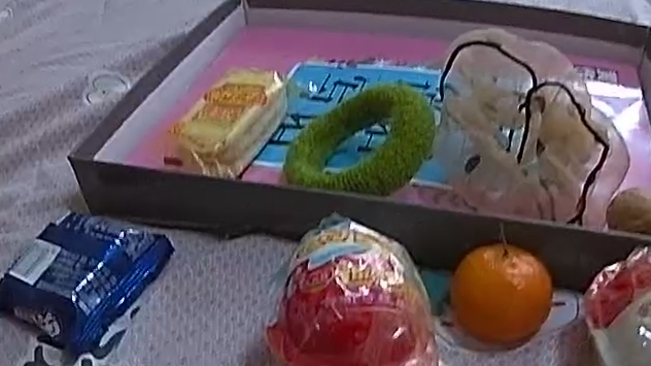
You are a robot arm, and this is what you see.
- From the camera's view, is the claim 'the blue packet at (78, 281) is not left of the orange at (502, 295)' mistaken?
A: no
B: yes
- B: yes
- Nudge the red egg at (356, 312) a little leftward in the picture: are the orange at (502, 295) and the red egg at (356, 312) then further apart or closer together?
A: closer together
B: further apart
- B: further apart
